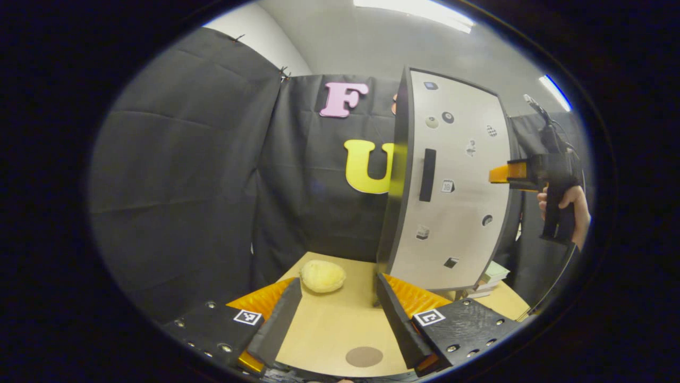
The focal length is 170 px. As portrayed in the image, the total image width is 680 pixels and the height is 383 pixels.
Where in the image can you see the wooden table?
[329,324]

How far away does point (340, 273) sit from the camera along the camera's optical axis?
69.1cm

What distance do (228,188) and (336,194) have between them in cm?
65.6

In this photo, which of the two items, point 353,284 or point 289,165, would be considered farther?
point 289,165

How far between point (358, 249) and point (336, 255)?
16.3 centimetres

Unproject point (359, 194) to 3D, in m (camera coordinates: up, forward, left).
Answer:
(-0.009, 1.034, -0.121)

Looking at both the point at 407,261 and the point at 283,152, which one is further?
the point at 283,152

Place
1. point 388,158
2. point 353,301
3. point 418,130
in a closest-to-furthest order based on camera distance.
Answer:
point 418,130
point 353,301
point 388,158

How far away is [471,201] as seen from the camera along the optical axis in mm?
399

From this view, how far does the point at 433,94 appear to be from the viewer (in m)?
0.396

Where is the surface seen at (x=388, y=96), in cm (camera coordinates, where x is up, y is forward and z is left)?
(82.6, 103.8, -35.8)

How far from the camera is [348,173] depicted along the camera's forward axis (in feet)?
3.376

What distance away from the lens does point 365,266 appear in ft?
3.154

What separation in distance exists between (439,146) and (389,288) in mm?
448

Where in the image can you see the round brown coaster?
[364, 357]

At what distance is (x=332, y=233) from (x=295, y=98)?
116.0 centimetres

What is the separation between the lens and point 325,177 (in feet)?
3.472

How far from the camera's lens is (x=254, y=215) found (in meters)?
1.100

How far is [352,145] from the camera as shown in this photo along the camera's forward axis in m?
1.031
